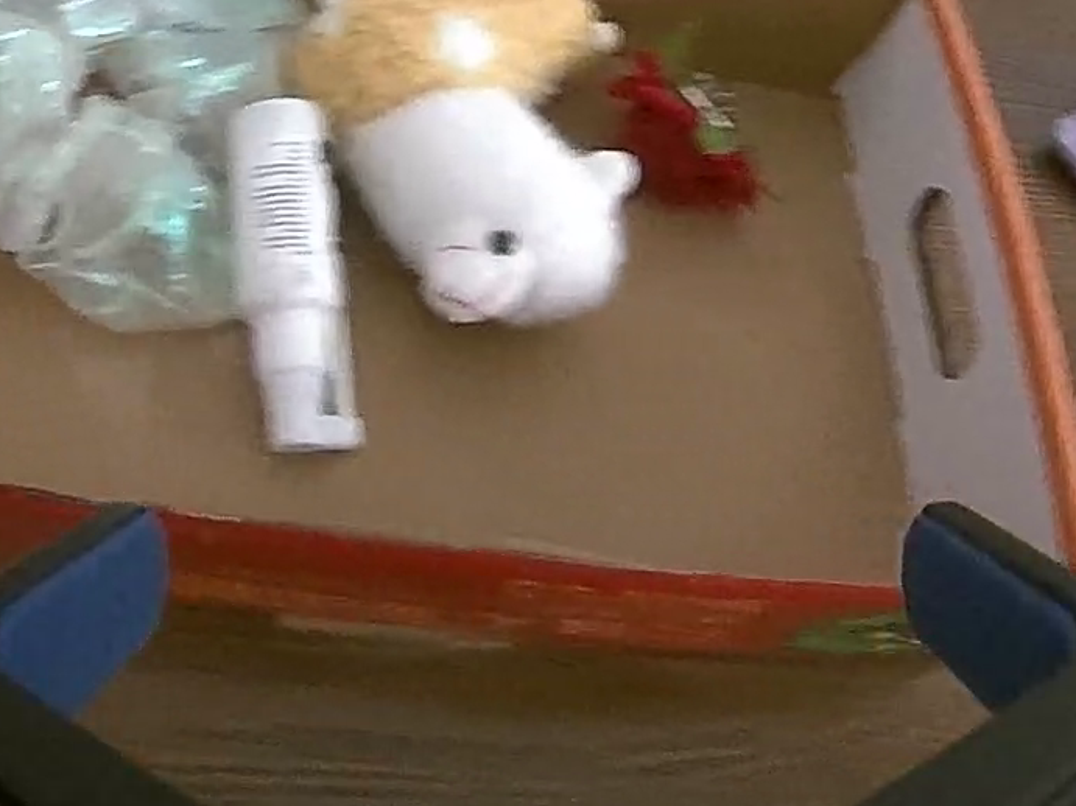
- If the plush toy rolls and bumps the white spray bottle at pixel (299,260), does the white spray bottle at pixel (299,260) get pushed left or right as the camera sees it?
= left
- If you stood where the camera is, facing the same way, which way, right or left, would you turn your head to look straight at the white spray bottle at pixel (299,260)?
= left
- Scanning the image from left to right, is the plush toy passed before the red flower at pixel (681,136)?
= yes
- If the photo is rotated 90 degrees clockwise, which ends up farther left: the white spray bottle at pixel (299,260) or the red flower at pixel (681,136)?
= the white spray bottle
